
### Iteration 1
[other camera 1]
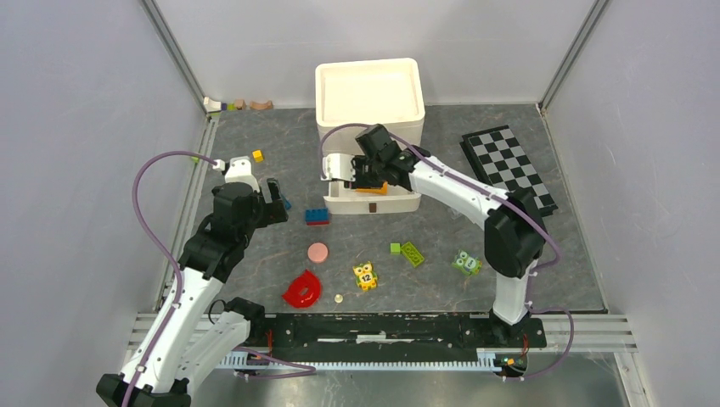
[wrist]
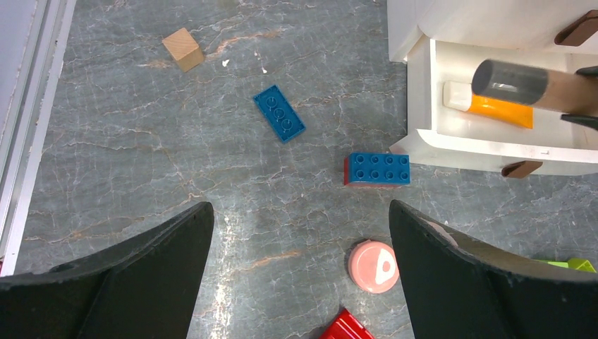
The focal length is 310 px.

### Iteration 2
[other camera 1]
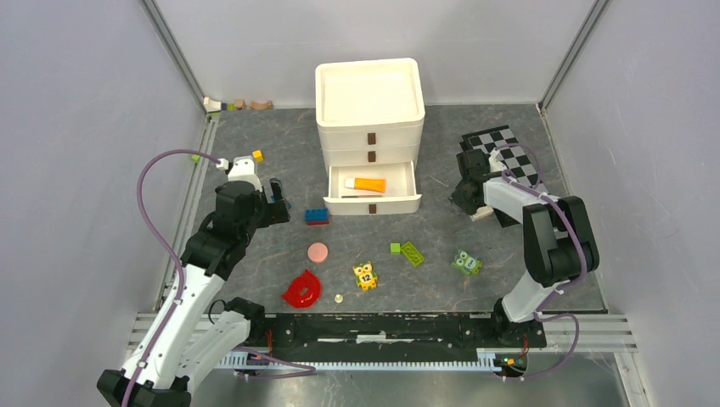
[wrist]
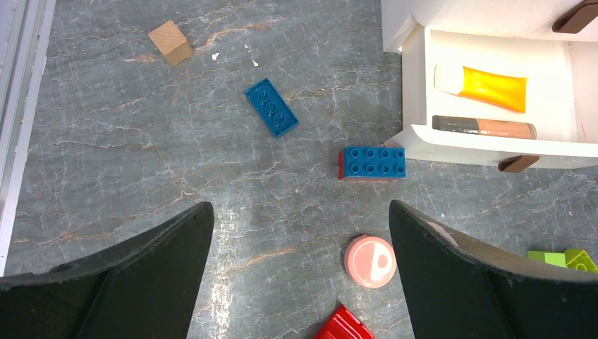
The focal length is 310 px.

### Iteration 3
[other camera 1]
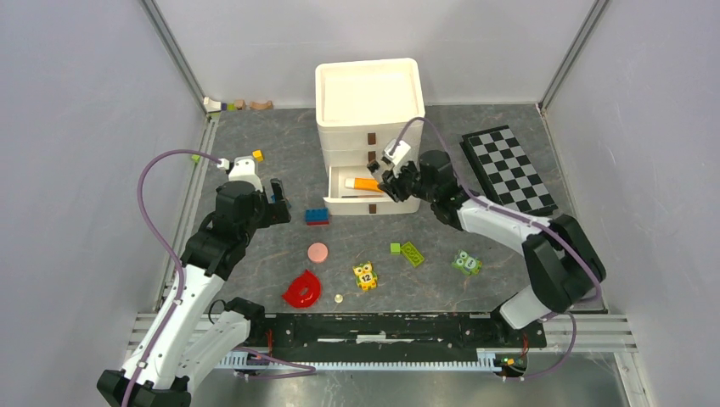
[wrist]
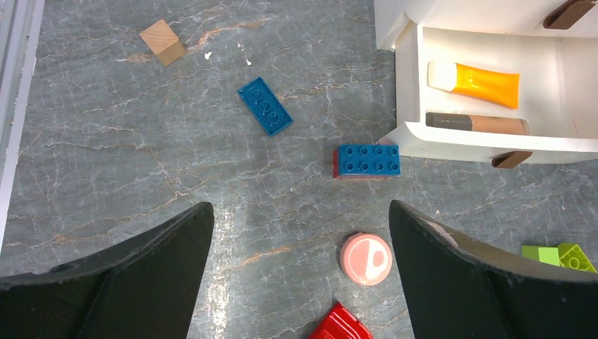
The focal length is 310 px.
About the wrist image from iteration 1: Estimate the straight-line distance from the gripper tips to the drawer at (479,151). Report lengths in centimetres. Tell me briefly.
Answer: 22.9 centimeters from the fingertips.
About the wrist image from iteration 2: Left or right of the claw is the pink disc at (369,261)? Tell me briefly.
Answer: Looks like right.
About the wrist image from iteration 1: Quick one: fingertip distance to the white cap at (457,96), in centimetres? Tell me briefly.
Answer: Something like 29.6 centimeters.
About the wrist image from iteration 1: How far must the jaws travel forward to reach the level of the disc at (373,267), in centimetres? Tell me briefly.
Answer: Roughly 4.7 centimeters ahead of the tips.
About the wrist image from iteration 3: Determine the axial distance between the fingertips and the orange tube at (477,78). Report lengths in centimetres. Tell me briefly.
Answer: Estimated 22.6 centimeters.
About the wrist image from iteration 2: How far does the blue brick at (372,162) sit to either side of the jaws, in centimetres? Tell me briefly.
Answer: 7.5 centimeters right, more or less.
